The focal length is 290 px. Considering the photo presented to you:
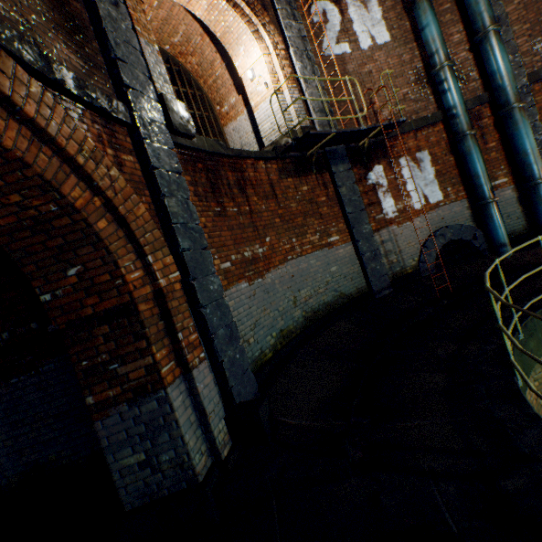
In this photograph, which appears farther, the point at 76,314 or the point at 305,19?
the point at 305,19

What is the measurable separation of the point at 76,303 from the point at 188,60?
9.19 metres

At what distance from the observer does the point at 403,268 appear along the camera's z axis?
28.3ft

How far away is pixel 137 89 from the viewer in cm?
397

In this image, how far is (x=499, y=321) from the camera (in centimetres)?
369

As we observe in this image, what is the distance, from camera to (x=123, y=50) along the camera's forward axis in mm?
3936

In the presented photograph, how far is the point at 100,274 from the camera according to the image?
3005 mm

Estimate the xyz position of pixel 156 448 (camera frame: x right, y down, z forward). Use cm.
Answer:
(-122, 189, 316)

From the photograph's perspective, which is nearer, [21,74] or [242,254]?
[21,74]

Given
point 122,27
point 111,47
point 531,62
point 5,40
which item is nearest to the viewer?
point 5,40

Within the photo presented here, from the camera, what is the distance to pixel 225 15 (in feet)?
23.8

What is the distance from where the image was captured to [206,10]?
23.6 feet

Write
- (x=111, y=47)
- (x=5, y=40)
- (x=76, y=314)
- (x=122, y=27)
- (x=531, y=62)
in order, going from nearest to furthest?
1. (x=5, y=40)
2. (x=76, y=314)
3. (x=111, y=47)
4. (x=122, y=27)
5. (x=531, y=62)

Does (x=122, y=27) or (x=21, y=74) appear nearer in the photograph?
(x=21, y=74)

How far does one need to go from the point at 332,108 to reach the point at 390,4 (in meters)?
3.80

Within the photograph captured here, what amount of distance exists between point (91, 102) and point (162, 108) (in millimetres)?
1515

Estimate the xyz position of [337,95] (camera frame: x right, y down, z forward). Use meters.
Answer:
(1.93, -5.07, 8.35)

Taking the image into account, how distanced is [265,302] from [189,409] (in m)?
2.69

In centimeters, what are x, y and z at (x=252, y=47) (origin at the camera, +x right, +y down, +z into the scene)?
(-48, -583, 752)

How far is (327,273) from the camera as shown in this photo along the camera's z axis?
7.46 metres

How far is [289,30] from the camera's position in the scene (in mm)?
7712

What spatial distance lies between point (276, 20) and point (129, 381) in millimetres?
9402

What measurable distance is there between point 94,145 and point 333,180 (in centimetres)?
620
